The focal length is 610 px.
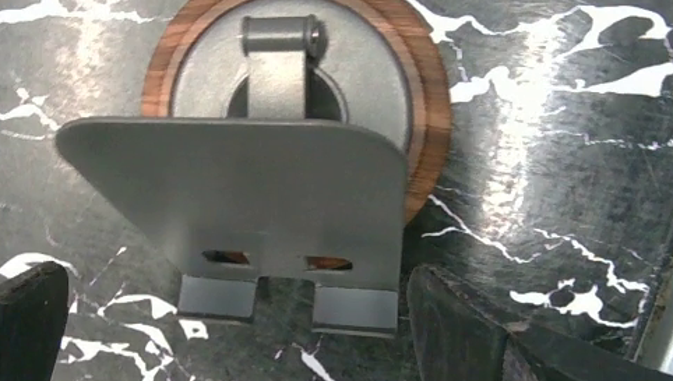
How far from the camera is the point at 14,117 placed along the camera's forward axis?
0.638 ft

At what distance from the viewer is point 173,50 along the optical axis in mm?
181

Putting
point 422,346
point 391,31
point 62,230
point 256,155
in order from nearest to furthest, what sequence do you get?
1. point 256,155
2. point 422,346
3. point 391,31
4. point 62,230

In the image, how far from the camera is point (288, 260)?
0.17m

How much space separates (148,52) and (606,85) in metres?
0.14

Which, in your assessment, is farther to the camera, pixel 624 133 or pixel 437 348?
pixel 624 133

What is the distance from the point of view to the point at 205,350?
0.661 ft

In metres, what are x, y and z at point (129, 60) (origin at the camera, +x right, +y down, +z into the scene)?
(-0.067, -0.042, 0.189)

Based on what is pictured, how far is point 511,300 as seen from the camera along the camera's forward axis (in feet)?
0.63

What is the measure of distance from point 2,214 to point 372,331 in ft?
0.44

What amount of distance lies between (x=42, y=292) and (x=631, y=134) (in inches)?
6.41

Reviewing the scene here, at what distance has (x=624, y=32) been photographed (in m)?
0.18

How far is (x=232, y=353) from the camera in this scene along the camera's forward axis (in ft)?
0.66

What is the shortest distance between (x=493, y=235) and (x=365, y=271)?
45 millimetres

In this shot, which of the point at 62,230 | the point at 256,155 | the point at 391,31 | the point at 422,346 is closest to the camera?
the point at 256,155

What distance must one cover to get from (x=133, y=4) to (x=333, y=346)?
12.7 cm

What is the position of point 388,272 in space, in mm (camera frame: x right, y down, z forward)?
(14, 23, 170)

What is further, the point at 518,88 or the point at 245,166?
the point at 518,88

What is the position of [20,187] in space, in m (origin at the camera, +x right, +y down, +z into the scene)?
(-0.109, -0.001, 0.198)

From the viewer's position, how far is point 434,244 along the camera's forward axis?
7.51 inches

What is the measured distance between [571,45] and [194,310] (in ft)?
0.45

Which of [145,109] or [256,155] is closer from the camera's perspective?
[256,155]

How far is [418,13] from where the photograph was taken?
181 mm
